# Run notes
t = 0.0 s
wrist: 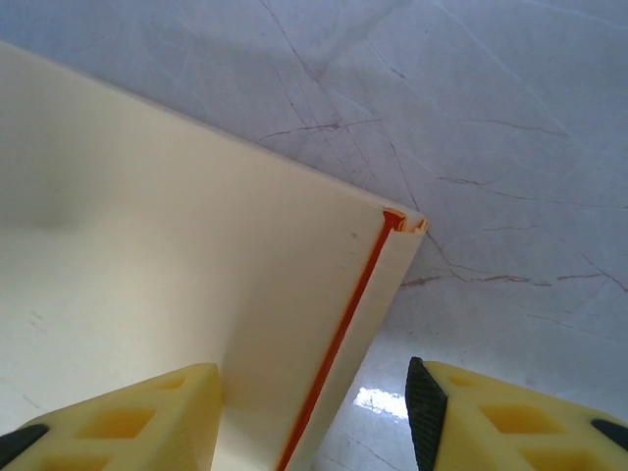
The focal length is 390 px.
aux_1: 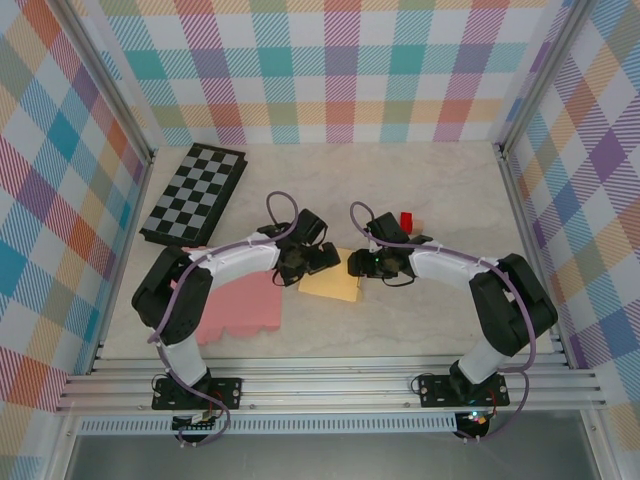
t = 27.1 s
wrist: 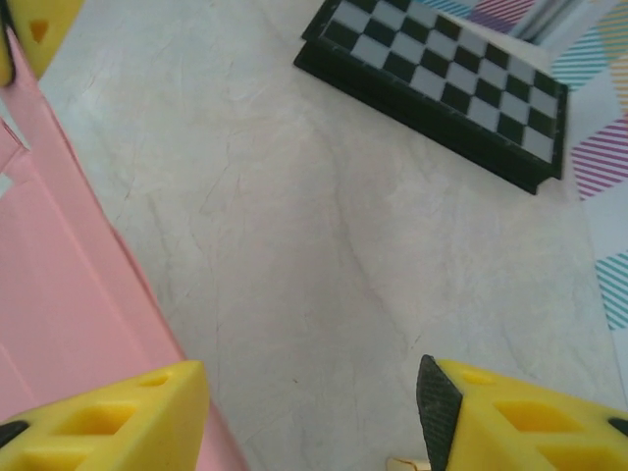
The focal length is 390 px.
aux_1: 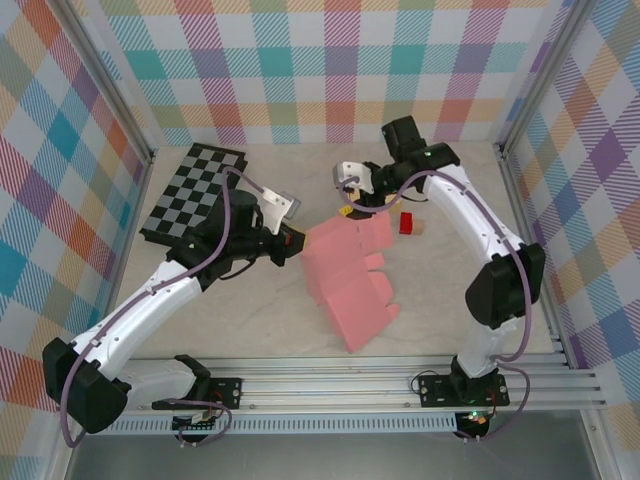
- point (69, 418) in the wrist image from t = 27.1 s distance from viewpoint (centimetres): 6.5
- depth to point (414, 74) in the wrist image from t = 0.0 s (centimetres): 10.9
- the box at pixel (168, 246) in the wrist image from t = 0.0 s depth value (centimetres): 13.7
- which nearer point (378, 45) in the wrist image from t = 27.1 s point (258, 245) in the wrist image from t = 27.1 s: point (258, 245) in the wrist image from t = 27.1 s
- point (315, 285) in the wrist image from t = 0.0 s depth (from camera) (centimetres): 11.9
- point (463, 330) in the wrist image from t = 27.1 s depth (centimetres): 39.8
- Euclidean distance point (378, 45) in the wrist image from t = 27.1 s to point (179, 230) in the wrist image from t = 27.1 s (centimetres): 32.4
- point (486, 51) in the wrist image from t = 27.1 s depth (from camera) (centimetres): 52.3
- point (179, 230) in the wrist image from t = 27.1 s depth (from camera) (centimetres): 35.6
